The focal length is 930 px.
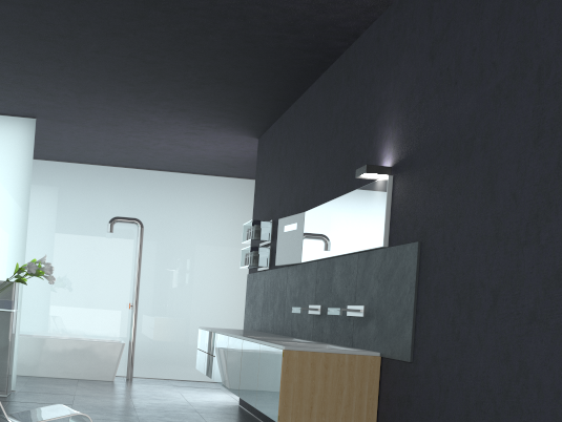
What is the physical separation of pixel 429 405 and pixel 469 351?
2.21ft

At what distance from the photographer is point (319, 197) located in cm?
929

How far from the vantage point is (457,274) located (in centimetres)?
558

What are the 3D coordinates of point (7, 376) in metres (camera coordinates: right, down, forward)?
(-3.51, 2.12, 11.65)

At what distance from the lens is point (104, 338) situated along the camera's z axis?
1645 centimetres

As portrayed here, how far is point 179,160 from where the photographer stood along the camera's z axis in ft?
51.4

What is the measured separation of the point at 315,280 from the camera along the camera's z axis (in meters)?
9.03

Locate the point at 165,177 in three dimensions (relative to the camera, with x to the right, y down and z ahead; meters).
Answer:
(-2.10, -0.60, 16.94)

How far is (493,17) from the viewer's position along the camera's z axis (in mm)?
5491

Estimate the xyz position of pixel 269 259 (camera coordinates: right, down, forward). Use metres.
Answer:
(-0.15, 0.61, 11.61)

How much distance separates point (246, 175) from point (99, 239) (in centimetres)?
289

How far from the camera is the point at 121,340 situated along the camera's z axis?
54.1 ft

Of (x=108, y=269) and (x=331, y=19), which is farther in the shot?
(x=108, y=269)

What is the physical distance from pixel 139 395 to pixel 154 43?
612 centimetres

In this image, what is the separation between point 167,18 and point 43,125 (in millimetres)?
5756

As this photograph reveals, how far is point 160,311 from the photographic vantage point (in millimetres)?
16682

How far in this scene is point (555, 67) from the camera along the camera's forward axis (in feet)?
15.3

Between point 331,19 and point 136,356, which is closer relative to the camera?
point 331,19

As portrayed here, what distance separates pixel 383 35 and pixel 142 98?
4.38m

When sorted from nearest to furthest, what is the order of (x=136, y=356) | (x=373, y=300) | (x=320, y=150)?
(x=373, y=300) → (x=320, y=150) → (x=136, y=356)

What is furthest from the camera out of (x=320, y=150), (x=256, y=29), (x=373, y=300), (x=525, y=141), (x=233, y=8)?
(x=320, y=150)

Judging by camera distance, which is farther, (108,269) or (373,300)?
(108,269)

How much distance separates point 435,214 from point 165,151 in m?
9.37
